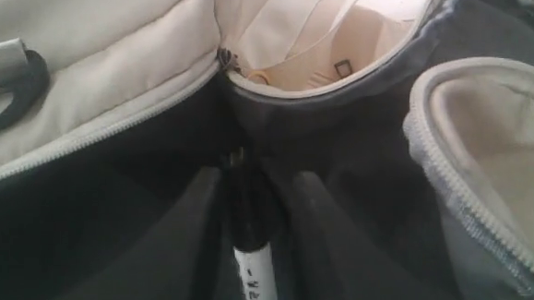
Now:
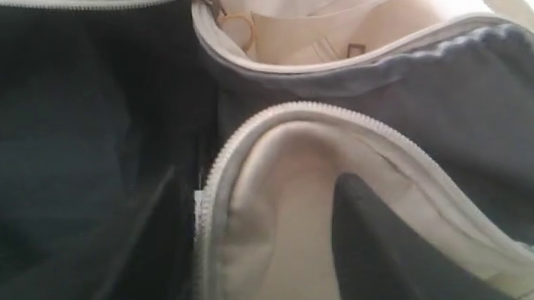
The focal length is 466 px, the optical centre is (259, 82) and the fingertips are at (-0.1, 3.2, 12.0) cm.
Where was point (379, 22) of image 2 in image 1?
[345, 39]
